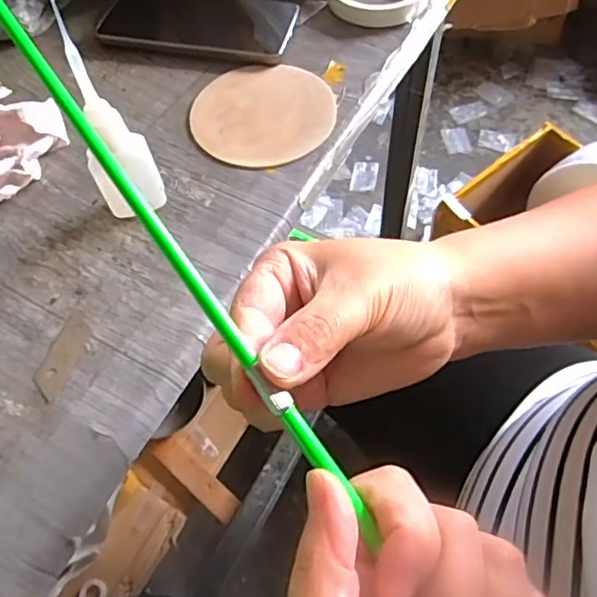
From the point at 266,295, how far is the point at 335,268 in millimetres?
29

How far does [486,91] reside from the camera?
1.360m

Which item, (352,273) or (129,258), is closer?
(352,273)

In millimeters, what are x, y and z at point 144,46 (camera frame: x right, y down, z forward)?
(-125, -207, 434)

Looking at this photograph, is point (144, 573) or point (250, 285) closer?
point (250, 285)

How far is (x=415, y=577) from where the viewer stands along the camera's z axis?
175 millimetres

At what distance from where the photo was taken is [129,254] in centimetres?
35.3

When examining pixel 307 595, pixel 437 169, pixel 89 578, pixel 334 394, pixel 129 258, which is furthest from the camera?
pixel 437 169

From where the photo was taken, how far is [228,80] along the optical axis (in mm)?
418

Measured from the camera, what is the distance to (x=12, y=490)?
0.958ft

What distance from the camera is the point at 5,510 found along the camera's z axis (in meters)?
0.288

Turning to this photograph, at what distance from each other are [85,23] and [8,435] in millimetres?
352

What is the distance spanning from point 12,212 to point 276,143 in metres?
0.182

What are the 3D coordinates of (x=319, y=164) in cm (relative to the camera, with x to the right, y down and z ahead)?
(1.5, -9.6, 38.0)

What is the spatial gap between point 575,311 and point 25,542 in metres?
0.281

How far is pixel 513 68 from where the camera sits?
1.350m

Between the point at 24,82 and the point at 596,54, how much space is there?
4.504ft

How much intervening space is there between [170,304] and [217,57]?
8.47 inches

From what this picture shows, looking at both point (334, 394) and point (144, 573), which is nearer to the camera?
point (334, 394)

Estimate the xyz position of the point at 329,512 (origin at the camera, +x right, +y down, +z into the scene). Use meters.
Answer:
(0.009, 0.061, 0.177)

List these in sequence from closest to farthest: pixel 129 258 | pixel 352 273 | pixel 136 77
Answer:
pixel 352 273
pixel 129 258
pixel 136 77

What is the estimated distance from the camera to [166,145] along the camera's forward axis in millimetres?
396

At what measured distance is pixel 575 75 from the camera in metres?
1.316
